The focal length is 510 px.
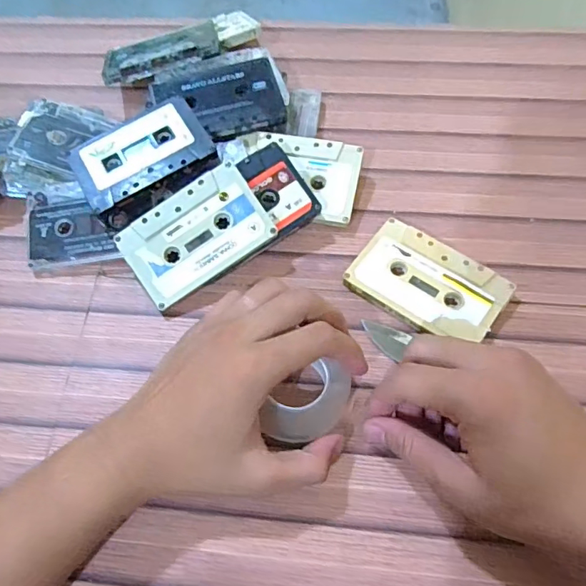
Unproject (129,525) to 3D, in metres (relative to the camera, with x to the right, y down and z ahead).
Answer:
(-0.096, 0.136, 0.281)

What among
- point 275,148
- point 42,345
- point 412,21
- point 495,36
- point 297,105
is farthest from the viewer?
point 412,21

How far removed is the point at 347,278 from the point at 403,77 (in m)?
0.231

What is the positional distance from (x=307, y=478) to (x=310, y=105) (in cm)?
31.1

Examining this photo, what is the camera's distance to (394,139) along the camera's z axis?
0.435 m

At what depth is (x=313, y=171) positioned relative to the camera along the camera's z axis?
395 mm

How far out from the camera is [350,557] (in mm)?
276

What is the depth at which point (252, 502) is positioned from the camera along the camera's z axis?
0.955ft

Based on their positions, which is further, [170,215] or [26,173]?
[26,173]

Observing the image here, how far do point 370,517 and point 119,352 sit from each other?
19.5 cm

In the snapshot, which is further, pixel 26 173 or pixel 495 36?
pixel 495 36

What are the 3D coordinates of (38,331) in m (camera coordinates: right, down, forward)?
(-0.182, 0.028, 0.349)

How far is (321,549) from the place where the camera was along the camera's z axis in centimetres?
27.8

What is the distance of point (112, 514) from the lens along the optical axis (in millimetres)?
248

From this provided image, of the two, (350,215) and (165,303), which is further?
(350,215)

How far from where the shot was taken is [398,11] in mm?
1723

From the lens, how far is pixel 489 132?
1.424ft

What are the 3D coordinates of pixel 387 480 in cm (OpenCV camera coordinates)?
(5.5, 11.2, 29.7)

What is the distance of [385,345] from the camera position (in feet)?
1.116

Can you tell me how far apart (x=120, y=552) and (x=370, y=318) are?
21.4 centimetres

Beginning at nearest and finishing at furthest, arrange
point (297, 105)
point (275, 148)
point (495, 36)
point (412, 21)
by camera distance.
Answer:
point (275, 148)
point (297, 105)
point (495, 36)
point (412, 21)

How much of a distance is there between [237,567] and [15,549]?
0.116 meters

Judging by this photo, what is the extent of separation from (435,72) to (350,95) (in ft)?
0.277
